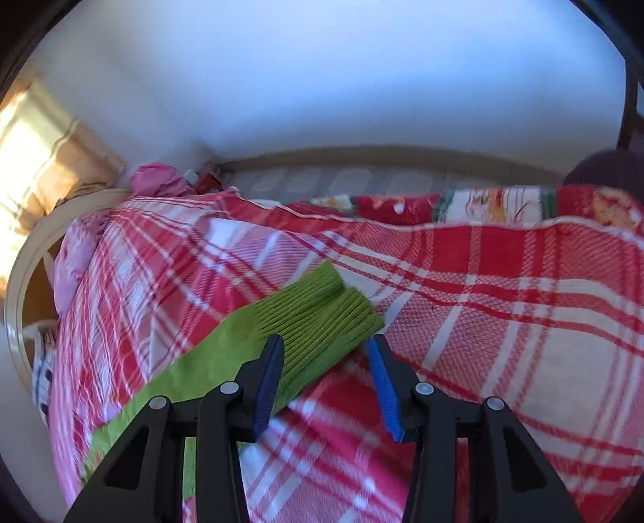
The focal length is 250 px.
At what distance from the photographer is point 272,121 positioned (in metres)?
1.081

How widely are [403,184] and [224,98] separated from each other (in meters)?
1.073

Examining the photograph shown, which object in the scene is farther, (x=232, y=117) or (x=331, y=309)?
(x=232, y=117)

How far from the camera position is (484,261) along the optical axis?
0.133m

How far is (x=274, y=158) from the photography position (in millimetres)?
1363

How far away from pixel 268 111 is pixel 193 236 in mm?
1061

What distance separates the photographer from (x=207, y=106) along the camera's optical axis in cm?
112.2

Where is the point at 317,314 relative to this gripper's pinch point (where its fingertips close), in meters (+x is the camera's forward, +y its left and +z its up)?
(0.029, 0.006, 0.012)

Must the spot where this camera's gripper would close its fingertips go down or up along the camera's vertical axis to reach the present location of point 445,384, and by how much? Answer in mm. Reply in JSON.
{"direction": "down", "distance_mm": 20}

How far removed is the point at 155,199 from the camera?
0.578 metres

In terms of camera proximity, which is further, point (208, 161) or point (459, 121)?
point (208, 161)

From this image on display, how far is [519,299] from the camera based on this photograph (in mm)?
111

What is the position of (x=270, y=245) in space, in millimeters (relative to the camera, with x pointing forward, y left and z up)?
(215, 48, 28)

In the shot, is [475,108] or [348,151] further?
[348,151]

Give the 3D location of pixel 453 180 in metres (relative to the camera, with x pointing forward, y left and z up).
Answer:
(0.841, -0.516, 0.389)

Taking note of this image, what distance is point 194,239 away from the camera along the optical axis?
1.006 feet

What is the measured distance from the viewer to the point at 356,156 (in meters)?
1.085

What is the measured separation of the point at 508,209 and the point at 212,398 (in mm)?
195

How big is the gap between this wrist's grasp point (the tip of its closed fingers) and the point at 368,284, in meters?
0.055

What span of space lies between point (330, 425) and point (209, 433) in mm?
79

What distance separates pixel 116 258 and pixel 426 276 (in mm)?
691

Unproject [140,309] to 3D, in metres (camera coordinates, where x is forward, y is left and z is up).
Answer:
(0.285, 0.267, -0.046)

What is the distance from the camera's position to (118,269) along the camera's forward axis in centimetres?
42.5

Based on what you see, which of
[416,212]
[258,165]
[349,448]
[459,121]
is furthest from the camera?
[258,165]

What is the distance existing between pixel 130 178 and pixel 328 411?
184.4 cm

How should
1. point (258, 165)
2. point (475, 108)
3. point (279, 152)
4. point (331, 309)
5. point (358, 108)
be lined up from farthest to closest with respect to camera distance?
point (258, 165) > point (279, 152) > point (358, 108) > point (475, 108) > point (331, 309)

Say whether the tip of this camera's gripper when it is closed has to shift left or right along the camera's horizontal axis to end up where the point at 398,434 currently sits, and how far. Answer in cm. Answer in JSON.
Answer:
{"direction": "right", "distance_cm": 2.2}
